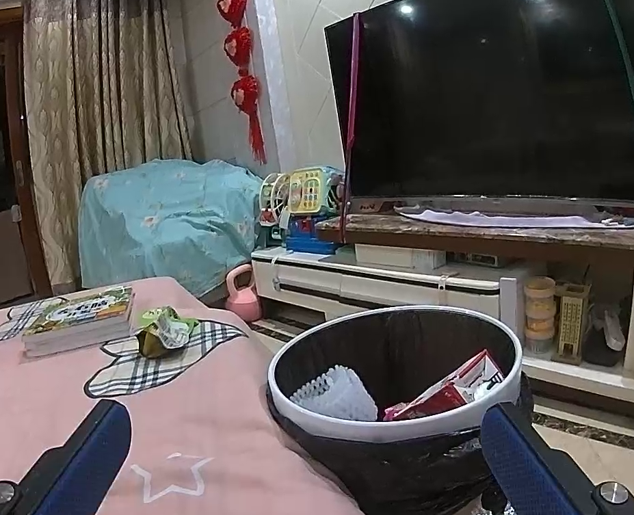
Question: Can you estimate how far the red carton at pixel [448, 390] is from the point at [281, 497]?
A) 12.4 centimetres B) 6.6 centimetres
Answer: A)

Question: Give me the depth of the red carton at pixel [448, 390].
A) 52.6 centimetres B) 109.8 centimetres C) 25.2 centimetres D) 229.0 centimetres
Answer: C)

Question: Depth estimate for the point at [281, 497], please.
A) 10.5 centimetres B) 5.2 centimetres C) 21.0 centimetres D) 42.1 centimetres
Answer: C)

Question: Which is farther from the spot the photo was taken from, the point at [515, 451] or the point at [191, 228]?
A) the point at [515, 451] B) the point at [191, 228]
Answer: B)

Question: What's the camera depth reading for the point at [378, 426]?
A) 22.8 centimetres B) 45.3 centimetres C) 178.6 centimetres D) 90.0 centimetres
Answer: A)

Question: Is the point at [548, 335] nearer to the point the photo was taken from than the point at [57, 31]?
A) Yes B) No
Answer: A)

